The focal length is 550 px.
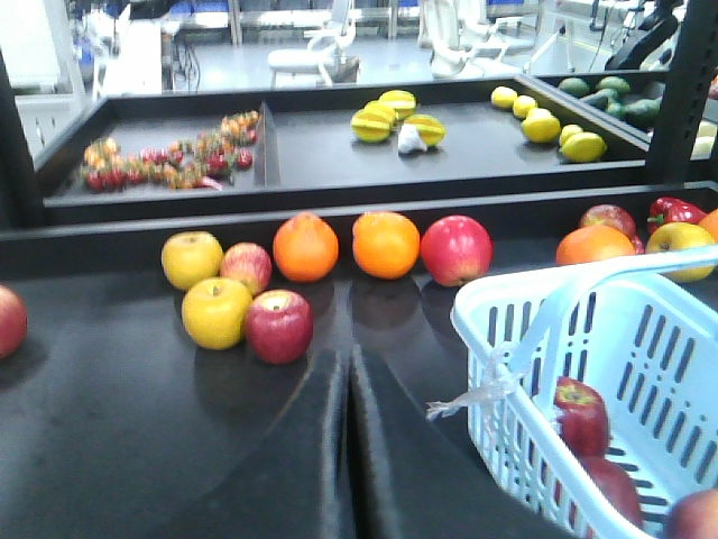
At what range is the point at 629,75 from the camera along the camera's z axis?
1.58 meters

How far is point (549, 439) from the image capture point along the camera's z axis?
32.8cm

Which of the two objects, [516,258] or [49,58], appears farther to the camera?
[49,58]

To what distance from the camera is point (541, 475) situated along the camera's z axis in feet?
1.25

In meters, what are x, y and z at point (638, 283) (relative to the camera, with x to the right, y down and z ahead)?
(0.256, 0.031, 0.487)

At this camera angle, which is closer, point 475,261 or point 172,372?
point 172,372

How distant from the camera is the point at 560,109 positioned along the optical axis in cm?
130.8

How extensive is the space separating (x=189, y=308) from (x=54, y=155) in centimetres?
63.1

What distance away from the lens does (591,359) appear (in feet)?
1.75

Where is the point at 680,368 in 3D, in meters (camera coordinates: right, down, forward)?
(0.275, 0.100, 0.459)

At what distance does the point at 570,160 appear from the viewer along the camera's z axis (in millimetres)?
1162

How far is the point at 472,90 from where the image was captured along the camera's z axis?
1.55 metres

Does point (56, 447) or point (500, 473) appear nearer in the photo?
point (500, 473)

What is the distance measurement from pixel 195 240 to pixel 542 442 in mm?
533

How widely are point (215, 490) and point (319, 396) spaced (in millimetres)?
27

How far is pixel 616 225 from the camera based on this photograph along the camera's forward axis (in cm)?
77.3

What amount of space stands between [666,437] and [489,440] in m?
0.16

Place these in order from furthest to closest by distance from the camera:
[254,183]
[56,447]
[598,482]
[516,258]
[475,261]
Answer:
[254,183]
[516,258]
[475,261]
[56,447]
[598,482]

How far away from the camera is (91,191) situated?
3.481ft

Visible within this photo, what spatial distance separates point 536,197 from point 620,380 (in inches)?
15.20

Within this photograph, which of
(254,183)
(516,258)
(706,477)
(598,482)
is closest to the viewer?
(598,482)

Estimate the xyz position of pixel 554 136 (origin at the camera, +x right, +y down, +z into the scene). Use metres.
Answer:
(0.464, -0.247, 1.237)

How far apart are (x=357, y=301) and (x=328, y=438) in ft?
2.13
